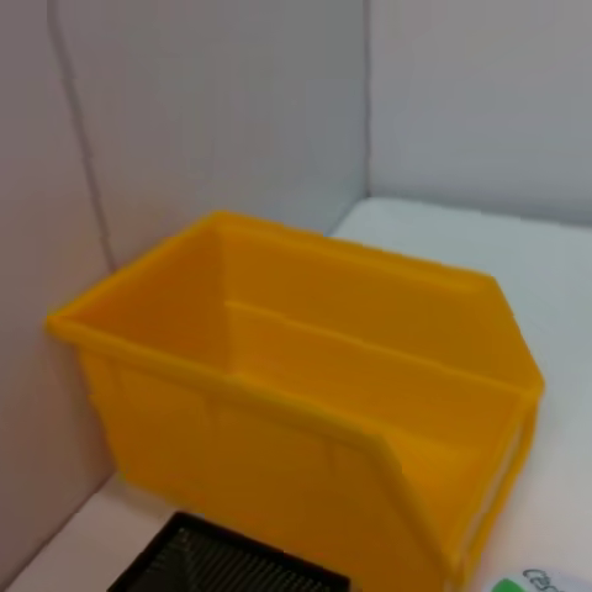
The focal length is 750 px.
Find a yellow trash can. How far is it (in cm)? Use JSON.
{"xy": [326, 395], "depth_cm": 48.1}
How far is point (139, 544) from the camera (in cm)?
40.4
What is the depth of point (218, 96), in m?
0.482
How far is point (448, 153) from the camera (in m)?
0.731
